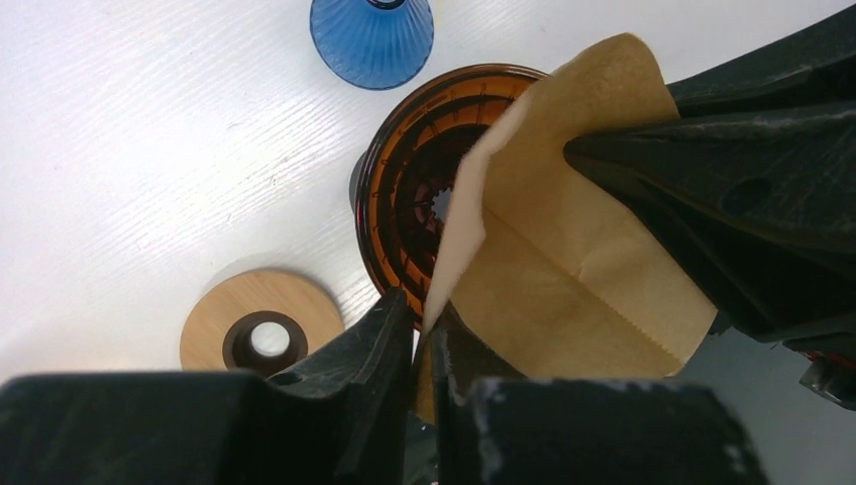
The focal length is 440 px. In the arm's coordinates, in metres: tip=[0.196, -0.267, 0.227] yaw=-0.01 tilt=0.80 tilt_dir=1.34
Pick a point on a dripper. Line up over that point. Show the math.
Dripper: pixel (404, 192)
Where the gripper would land: (372, 237)
Gap right in the image: about -0.002 m
Gap up in the image: about 0.035 m
Image right, in the arm's axes = (cos(yaw), sin(yaw)) = (cos(-0.01), sin(-0.01)) = (1.000, -0.010)
Image up, in the arm's axes = (-sin(yaw), cos(yaw)) = (0.010, 1.000)
Move = gap right * image right + gap up * image up = -0.002 * (1.000, -0.010) + 0.035 * (0.010, 1.000) = (-0.002, 0.035) m
Goal = tip + move = (0.196, -0.267) + (-0.002, 0.035) = (0.194, -0.232) m
Distance to move = sqrt((-0.002)^2 + 0.035^2) = 0.035 m
Already lined up (within 0.02 m)? 0.035 >= 0.02, so no
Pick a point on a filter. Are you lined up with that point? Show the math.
Filter: pixel (575, 253)
Where the gripper would land: (372, 237)
Gap right in the image: about 0.056 m
Gap up in the image: about 0.014 m, ignoring height (the point only appears below the landing spot because of the viewpoint)
Image right, in the arm's axes = (cos(yaw), sin(yaw)) = (cos(-0.01), sin(-0.01)) = (1.000, -0.010)
Image up, in the arm's axes = (-sin(yaw), cos(yaw)) = (0.010, 1.000)
Move = gap right * image right + gap up * image up = 0.056 * (1.000, -0.010) + 0.014 * (0.010, 1.000) = (0.056, 0.013) m
Goal = tip + move = (0.196, -0.267) + (0.056, 0.013) = (0.252, -0.254) m
Distance to move = sqrt(0.056^2 + 0.013^2) = 0.057 m
Lined up (within 0.02 m)? 0.057 >= 0.02, so no
